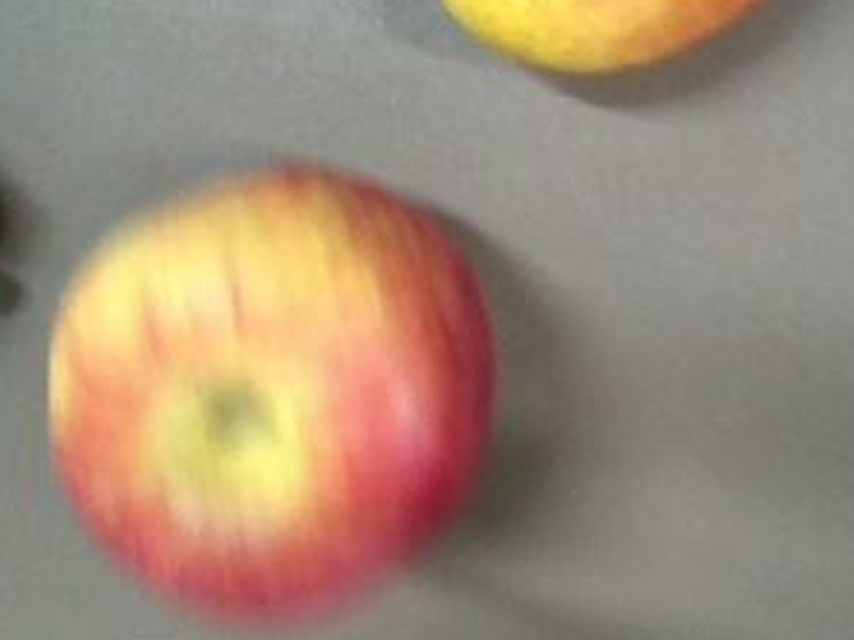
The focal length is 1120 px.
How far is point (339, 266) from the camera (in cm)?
16.8
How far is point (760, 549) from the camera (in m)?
0.229
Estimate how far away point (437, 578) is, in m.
0.236
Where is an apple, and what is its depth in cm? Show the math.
Position in the image: (272, 370)
Edge pixels: (272, 168), (272, 618)
Span in pixels = 618 - 168 = 450 px
True span ~ 7.2 cm
Distance = focal length * true span / span in pixels = 1120 * 7.2 / 450 = 17.9 cm
